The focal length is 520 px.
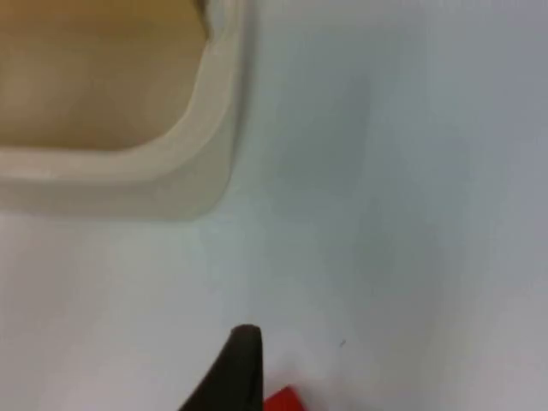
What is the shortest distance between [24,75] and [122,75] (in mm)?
98

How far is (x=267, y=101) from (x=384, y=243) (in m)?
0.174

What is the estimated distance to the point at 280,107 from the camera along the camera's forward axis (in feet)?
1.601

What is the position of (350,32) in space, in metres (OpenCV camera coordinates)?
(0.076, -0.185, 0.515)

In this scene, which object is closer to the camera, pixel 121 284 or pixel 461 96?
pixel 121 284

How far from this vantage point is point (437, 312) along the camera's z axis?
41.2 centimetres

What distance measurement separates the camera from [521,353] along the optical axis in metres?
0.398

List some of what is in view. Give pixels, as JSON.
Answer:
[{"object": "small red block", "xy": [282, 401]}]

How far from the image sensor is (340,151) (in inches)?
18.42

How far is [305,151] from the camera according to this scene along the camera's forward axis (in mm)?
470

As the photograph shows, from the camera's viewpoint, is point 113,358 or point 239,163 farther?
point 239,163

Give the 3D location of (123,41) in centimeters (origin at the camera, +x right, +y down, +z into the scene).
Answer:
(-14.7, -17.6, 51.7)

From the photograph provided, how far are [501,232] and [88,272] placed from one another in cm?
34.4

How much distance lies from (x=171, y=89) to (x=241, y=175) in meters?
0.111

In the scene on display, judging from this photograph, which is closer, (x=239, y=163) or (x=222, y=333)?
(x=222, y=333)

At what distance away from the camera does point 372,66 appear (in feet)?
1.637

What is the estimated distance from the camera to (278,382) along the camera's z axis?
0.400m

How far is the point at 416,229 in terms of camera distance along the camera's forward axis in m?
0.437
